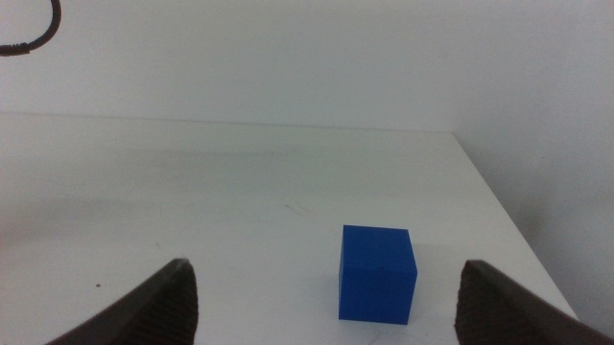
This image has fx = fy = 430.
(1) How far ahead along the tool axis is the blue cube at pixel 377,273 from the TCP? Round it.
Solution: Around 15cm.
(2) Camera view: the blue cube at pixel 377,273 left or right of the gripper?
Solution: Right.
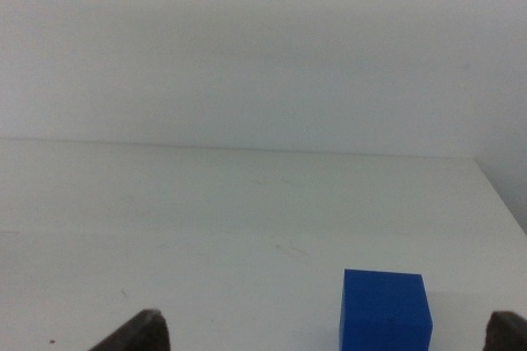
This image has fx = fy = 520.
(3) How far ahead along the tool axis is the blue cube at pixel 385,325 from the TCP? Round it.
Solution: Around 15cm.
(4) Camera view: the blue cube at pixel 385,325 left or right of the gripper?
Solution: Right.
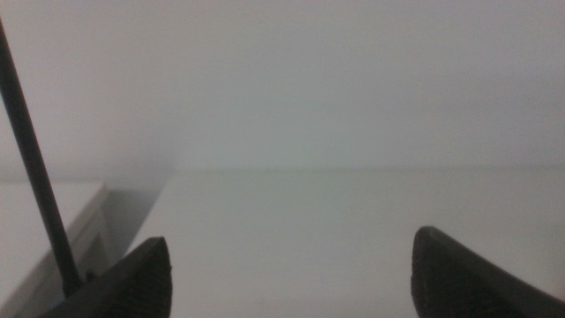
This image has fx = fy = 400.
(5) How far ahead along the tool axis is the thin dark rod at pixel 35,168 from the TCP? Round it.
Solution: Around 29cm.
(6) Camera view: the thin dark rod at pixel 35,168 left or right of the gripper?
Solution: Left.
